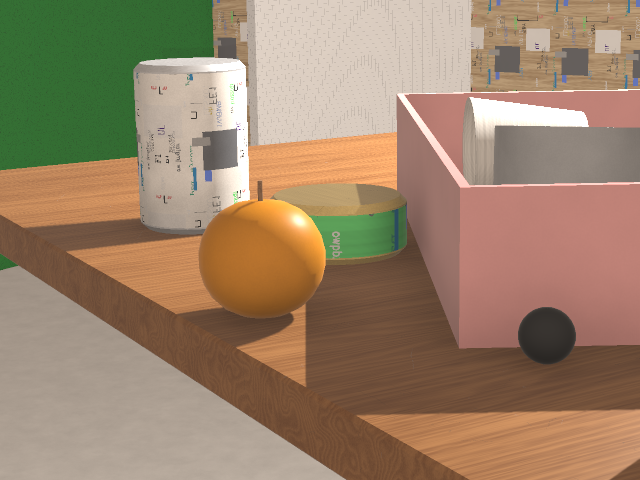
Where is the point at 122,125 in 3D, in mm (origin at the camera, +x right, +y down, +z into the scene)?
(-789, -457, 5146)

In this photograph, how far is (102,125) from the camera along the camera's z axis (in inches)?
199.12

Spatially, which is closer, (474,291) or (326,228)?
(474,291)

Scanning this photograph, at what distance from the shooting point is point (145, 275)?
738mm

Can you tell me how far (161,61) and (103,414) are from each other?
2.457 meters

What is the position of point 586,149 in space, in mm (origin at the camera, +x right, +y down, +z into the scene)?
(151, -51, 730)

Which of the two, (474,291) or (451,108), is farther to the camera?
(451,108)

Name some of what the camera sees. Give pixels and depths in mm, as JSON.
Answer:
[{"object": "ball", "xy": [546, 335], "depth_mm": 553}, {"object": "can", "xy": [353, 219], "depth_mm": 745}]

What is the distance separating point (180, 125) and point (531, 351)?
1.133ft

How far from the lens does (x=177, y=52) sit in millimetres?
5354

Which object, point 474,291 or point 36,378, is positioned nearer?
point 474,291

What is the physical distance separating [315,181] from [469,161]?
151mm

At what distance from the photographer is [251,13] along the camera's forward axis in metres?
3.610

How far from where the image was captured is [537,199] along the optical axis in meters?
0.577

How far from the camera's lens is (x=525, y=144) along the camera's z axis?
0.743 meters

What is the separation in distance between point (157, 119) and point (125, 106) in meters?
4.393

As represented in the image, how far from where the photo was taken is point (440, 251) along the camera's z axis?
0.666 m

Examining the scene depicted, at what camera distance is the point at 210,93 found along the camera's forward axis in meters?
0.824
